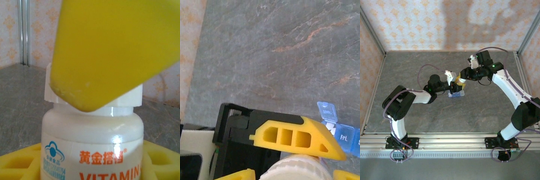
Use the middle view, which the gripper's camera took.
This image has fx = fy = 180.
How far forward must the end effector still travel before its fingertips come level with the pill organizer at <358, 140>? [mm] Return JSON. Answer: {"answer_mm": 148}
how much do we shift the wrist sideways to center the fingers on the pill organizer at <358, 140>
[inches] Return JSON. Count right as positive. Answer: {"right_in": 3.6}
